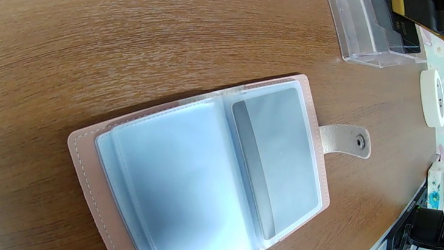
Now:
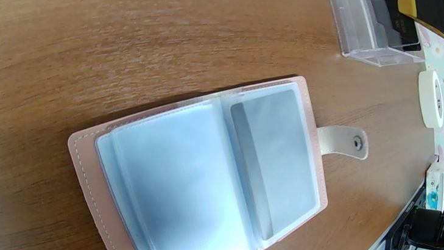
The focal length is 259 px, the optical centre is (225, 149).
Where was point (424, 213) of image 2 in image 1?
[425, 212]
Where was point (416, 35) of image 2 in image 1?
[417, 36]
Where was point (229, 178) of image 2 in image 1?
[231, 177]
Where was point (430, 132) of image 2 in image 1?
[431, 131]
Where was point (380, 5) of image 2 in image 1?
[380, 6]
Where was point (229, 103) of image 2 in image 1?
[231, 101]
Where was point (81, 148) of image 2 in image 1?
[81, 147]
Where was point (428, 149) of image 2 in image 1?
[429, 148]
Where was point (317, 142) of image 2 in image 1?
[320, 141]
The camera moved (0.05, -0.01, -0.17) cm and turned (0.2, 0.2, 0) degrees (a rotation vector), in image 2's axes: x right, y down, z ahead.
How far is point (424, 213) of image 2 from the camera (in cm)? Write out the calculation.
Same point in image 1: (425, 212)
Lens distortion: too large to triangulate
Depth by eye ≈ 30.1 cm
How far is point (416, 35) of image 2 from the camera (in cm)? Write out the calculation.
Same point in image 1: (417, 36)
Lens distortion: too large to triangulate
Depth by eye ≈ 18.1 cm
